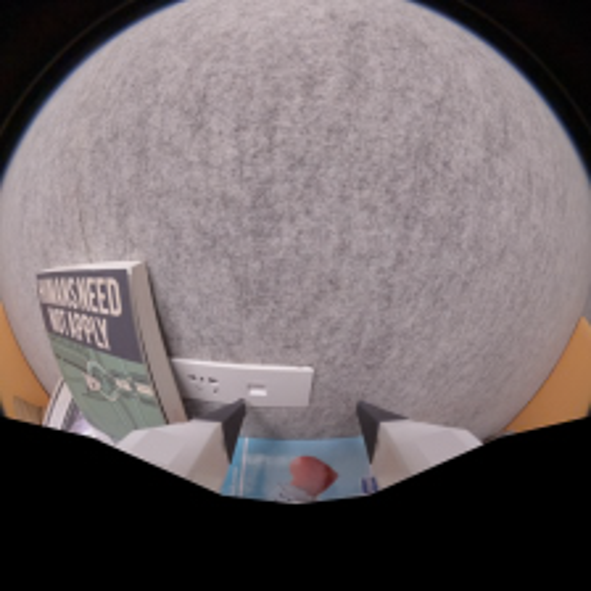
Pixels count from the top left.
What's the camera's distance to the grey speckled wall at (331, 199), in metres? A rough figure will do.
Looks like 0.09 metres.

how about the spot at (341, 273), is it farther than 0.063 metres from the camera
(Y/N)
Y

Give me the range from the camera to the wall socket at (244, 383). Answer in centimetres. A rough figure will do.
15 centimetres from the camera.

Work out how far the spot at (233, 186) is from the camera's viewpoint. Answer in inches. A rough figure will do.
Close to 3 inches.

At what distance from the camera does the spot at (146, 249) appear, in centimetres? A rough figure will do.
The depth is 10 centimetres.

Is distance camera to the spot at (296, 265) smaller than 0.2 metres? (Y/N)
Y

